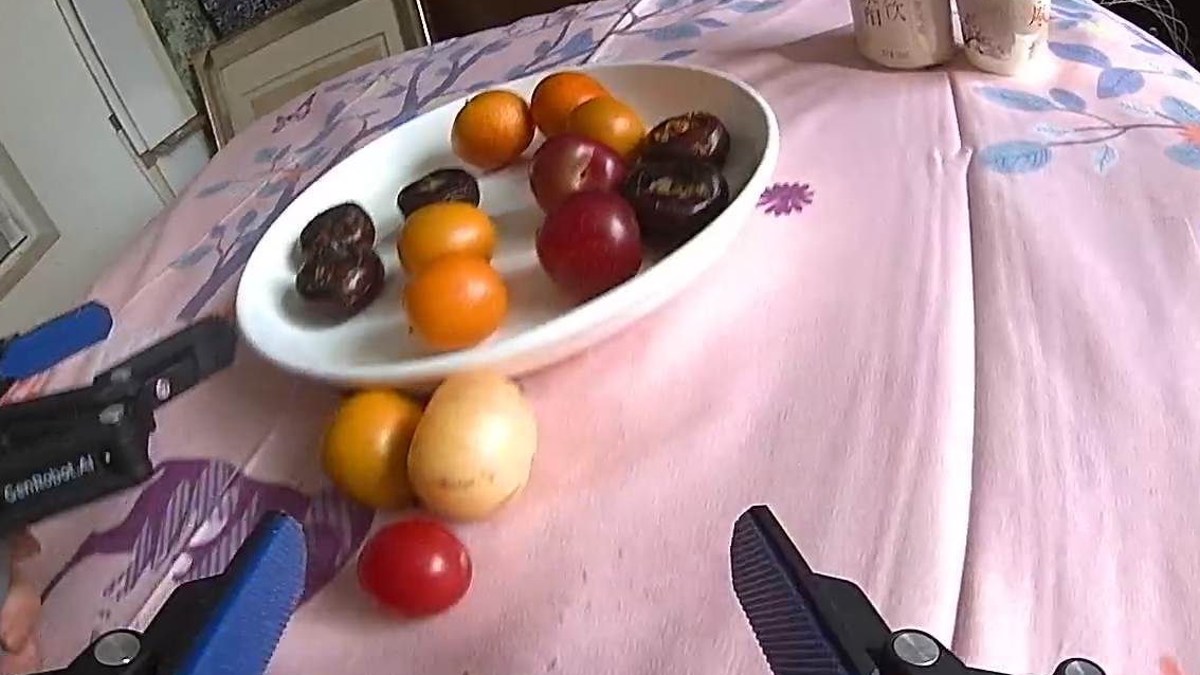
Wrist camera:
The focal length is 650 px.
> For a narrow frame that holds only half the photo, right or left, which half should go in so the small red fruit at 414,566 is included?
left
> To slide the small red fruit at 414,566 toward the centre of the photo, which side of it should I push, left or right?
left
